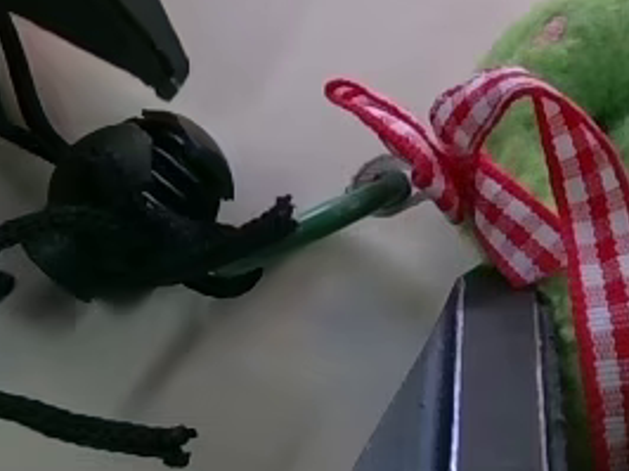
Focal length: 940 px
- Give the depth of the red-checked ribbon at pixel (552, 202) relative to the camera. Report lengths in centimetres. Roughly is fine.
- 8 centimetres
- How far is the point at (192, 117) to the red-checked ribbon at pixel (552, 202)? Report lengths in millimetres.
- 55 millimetres
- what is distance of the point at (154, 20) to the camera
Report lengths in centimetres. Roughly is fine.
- 11 centimetres
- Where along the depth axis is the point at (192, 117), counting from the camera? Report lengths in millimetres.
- 122 millimetres
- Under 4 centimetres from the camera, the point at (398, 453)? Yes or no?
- no
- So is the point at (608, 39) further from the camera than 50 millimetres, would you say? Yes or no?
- yes
